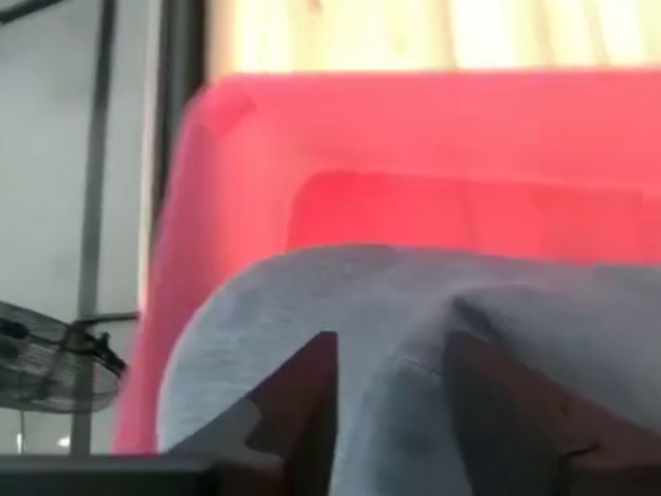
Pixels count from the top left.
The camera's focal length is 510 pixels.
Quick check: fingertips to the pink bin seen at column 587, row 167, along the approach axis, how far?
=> Roughly 9.6 cm.
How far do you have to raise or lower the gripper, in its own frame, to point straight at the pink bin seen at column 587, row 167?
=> The gripper should go 2.6 cm up.
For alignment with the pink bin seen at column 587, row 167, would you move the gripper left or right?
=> From what I can see, right.
